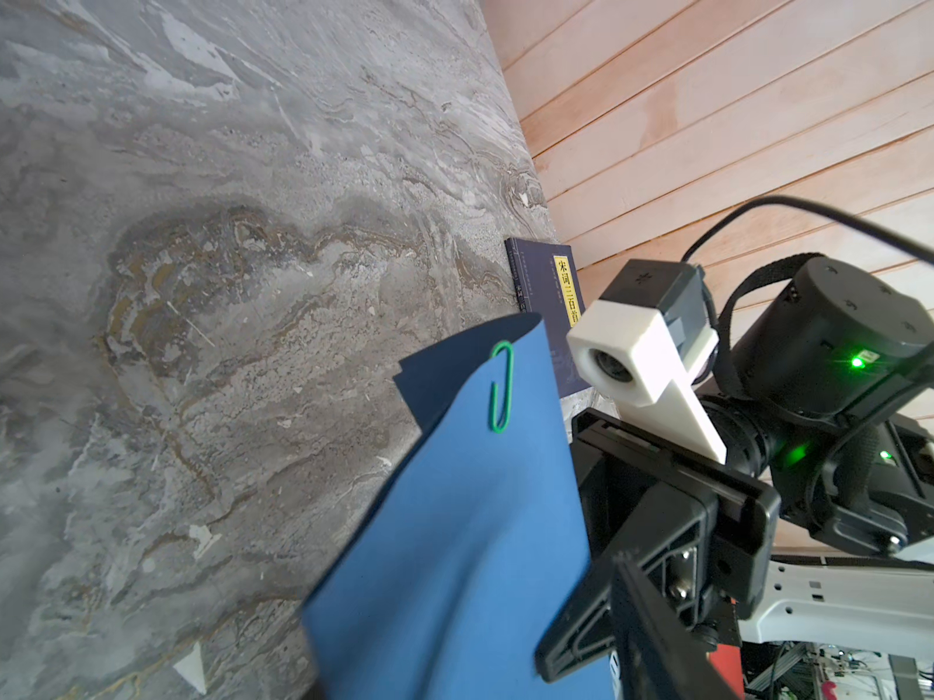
Q1. What is the two-direction offset between the gripper axis and the green paperclip at <502, 388>?
A1. The offset is 0.1 inches to the left and 1.2 inches up.

Q2. Quick sanity check: is the gold label at <568, 289> closer than 30 inches to the end effector tips? Reply YES or NO.
A2. YES.

Q3. I'm aiming for the sheet at <463, 545>: left or right from here?
A3. Left, that's it.

